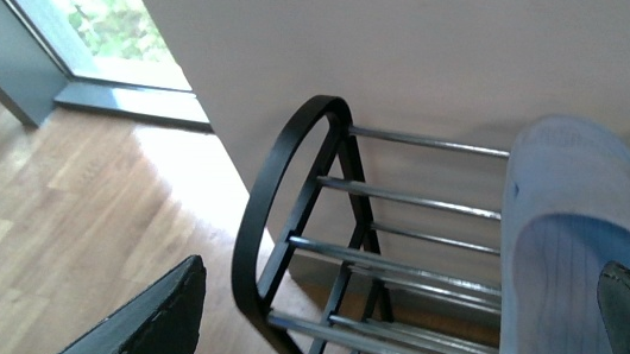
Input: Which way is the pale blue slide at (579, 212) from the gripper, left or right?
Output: right
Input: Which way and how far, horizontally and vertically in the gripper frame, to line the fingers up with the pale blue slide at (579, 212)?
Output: 114 millimeters to the right / 86 millimeters down
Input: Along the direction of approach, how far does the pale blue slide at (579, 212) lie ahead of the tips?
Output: approx. 144 millimeters
